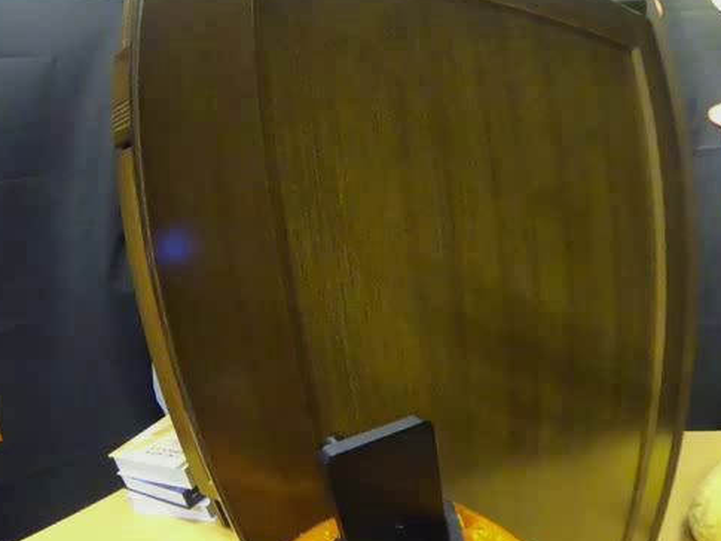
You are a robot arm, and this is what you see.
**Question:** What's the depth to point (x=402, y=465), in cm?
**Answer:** Approximately 11.3 centimetres.

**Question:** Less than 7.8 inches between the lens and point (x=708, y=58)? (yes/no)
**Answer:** no

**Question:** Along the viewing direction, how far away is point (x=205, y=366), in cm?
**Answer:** Depth: 11.1 centimetres.

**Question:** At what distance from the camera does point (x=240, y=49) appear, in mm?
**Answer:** The depth is 112 millimetres.

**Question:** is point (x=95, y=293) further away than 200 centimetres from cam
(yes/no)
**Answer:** no

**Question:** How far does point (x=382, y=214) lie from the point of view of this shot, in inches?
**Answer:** 5.3 inches.

